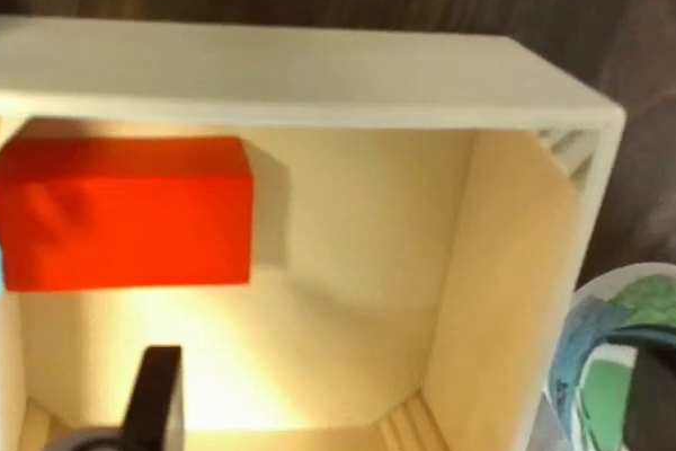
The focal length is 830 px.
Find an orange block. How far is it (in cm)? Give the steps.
Pixel: (119, 210)
Edge pixels: (121, 139), (123, 287)
Apparent size = sqrt((123 - 121)**2 + (287 - 139)**2) = 148 px
Physical size ~ 3.6 cm
Depth = focal length * physical size / apparent size = 830 * 3.6 / 148 = 20.2 cm
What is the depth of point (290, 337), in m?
0.251
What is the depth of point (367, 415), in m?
0.271
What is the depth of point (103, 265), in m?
0.192
